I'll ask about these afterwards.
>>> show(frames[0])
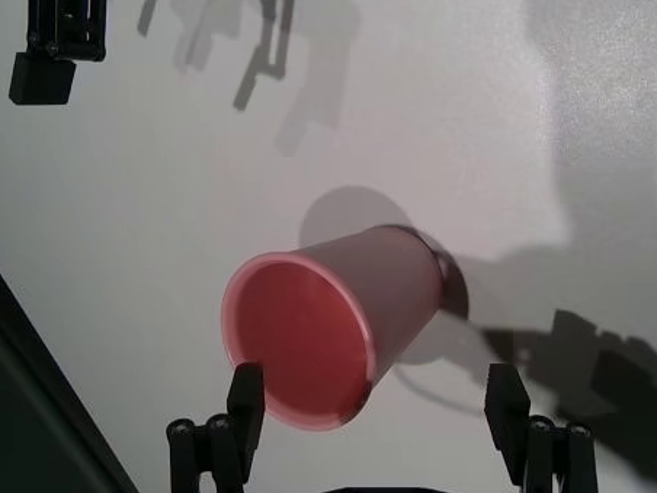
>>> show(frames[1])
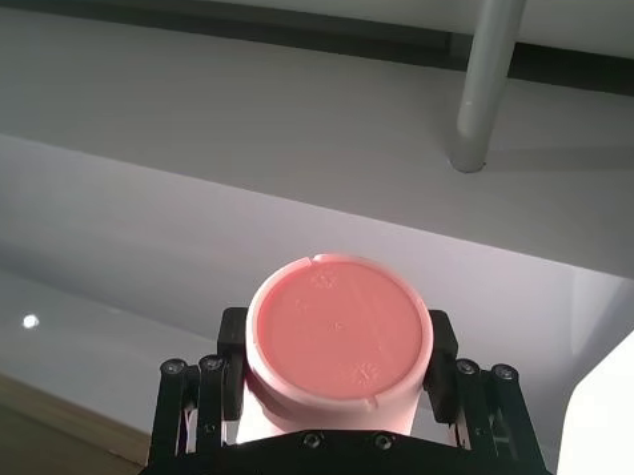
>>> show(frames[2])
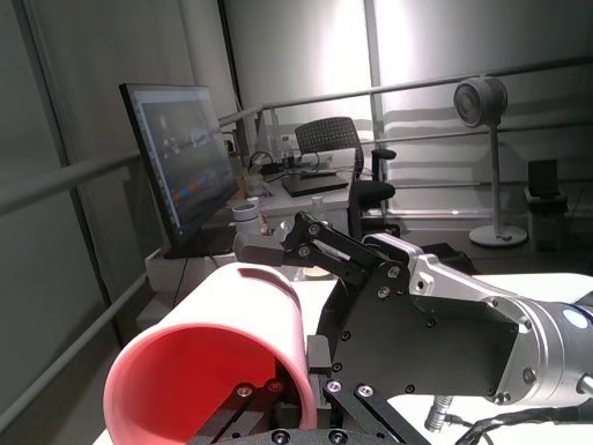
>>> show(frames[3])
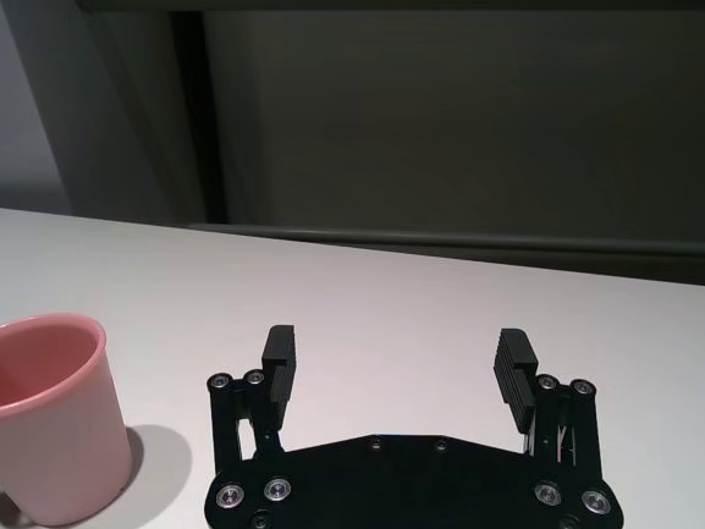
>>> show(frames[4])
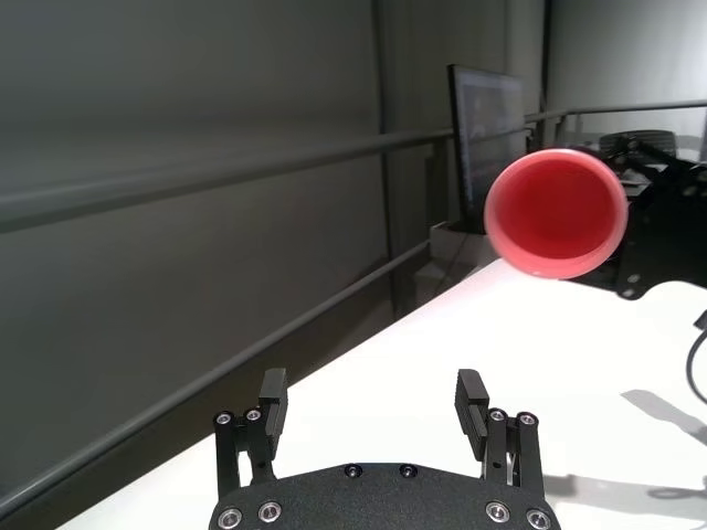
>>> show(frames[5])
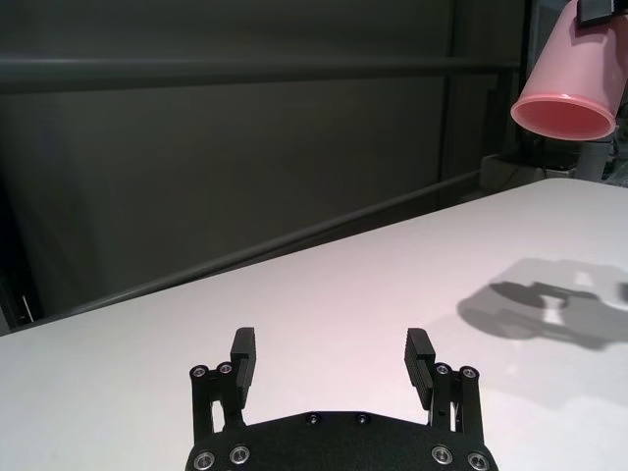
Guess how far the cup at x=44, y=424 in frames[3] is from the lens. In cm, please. approx. 19.4 cm
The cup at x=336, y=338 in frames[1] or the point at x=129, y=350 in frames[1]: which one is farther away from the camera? the point at x=129, y=350 in frames[1]
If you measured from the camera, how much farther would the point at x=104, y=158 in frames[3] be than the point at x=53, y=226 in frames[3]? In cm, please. approx. 15.9 cm
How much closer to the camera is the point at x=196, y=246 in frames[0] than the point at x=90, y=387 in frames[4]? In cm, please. 43.0 cm
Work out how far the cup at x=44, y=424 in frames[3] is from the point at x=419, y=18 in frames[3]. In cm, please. approx. 79.5 cm
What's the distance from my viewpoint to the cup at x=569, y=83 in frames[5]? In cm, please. approx. 25.2 cm
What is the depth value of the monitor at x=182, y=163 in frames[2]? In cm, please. approx. 113.9 cm
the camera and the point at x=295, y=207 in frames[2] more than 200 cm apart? no
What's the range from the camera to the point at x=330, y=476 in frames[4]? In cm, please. approx. 10.8 cm
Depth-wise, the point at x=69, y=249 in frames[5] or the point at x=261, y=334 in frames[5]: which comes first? the point at x=261, y=334 in frames[5]
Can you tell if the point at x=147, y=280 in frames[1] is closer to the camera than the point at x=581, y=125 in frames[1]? no
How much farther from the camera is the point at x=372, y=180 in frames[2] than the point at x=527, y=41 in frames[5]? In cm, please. 249.6 cm
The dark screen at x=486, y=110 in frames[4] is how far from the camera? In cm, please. approx. 121.7 cm
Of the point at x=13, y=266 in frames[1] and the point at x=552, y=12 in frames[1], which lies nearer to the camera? the point at x=552, y=12 in frames[1]
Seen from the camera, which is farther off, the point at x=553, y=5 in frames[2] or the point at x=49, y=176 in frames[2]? the point at x=553, y=5 in frames[2]
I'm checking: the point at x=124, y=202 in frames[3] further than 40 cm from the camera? yes
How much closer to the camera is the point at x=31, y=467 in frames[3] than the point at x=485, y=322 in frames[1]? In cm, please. 56.3 cm
